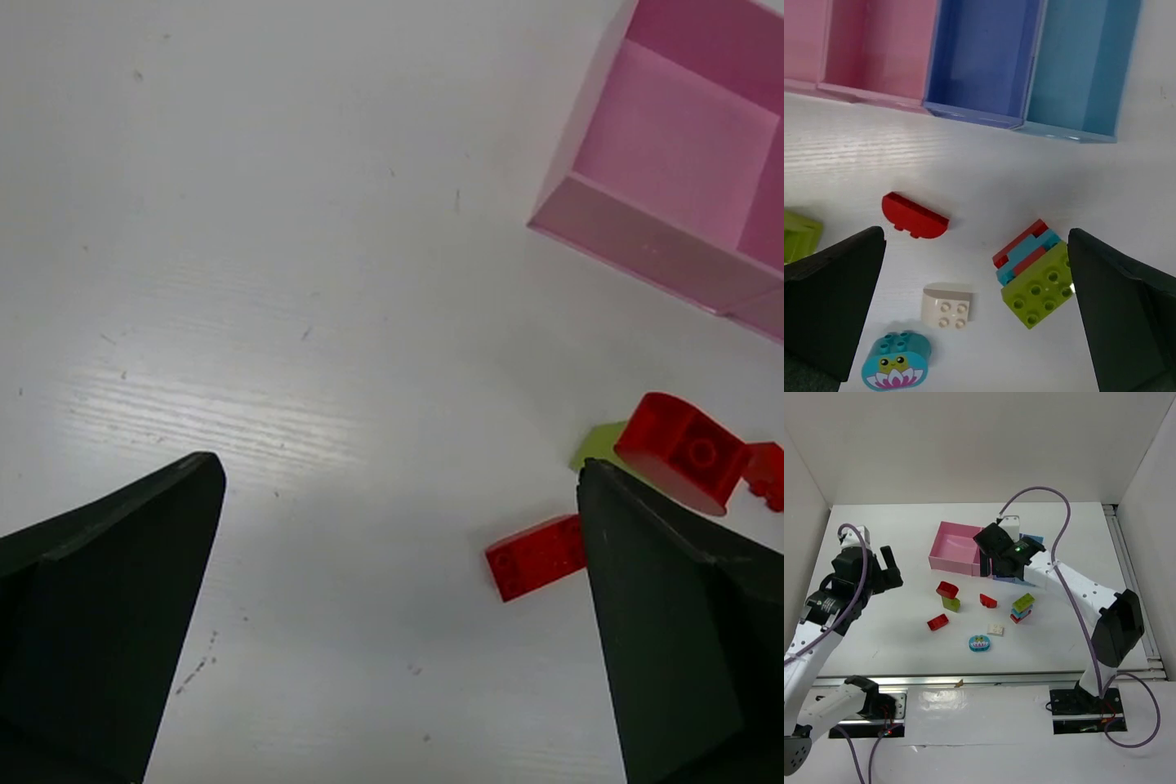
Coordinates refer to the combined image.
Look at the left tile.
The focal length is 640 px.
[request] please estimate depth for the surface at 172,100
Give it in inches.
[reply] 16.1 inches.
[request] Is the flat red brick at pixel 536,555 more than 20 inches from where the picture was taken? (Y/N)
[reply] N.
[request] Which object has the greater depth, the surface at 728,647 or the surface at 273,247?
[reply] The surface at 273,247.
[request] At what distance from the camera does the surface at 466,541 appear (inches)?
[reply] 15.4 inches.
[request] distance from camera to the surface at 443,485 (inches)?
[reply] 15.5 inches.
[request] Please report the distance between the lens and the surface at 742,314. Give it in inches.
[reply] 16.6 inches.
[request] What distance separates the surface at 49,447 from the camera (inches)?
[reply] 14.7 inches.
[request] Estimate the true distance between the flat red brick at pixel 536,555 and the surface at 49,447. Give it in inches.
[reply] 11.4 inches.
